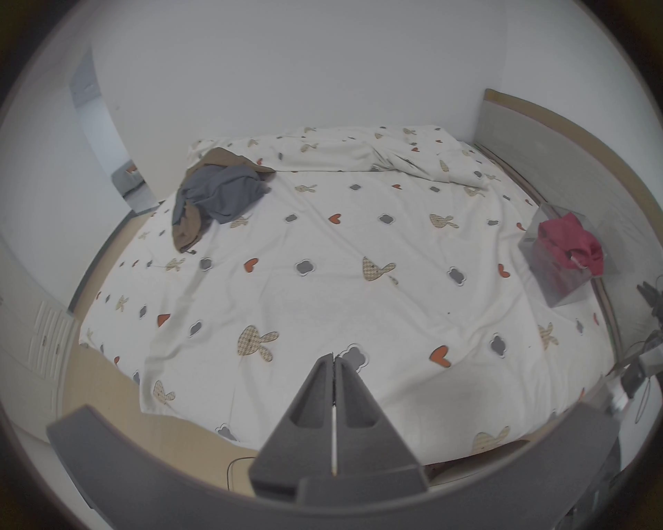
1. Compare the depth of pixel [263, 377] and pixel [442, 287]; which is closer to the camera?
Pixel [263, 377]
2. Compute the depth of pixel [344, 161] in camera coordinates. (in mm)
664 millimetres
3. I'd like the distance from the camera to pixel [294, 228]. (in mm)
483 millimetres
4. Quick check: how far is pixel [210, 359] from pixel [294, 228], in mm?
373 millimetres
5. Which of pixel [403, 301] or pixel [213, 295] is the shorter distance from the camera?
Pixel [403, 301]
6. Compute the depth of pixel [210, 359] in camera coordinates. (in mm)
284 millimetres
